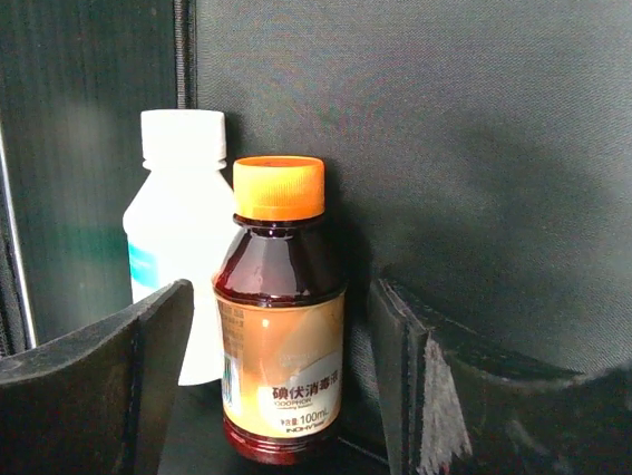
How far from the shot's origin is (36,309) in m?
0.143

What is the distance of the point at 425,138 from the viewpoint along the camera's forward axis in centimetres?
13.6

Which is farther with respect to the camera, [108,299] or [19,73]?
[108,299]

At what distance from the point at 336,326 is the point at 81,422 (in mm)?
80

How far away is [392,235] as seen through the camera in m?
0.151

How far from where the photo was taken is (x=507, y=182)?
12.7 cm

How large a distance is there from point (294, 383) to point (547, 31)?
0.391 ft

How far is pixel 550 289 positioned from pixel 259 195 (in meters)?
0.089

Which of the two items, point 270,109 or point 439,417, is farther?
point 270,109

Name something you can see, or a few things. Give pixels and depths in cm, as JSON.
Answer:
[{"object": "white bottle", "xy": [175, 233], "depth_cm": 14.6}, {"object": "brown bottle", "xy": [279, 343], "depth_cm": 13.0}]

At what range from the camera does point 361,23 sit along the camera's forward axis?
0.451 ft

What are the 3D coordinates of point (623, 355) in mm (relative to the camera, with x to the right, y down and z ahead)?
(85, 33, 122)

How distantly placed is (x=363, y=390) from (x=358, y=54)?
0.123 meters

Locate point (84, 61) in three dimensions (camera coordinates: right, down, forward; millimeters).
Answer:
(-75, -57, 139)

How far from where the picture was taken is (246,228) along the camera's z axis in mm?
133

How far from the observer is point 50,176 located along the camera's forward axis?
0.138 meters

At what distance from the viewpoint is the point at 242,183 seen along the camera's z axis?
0.426 ft
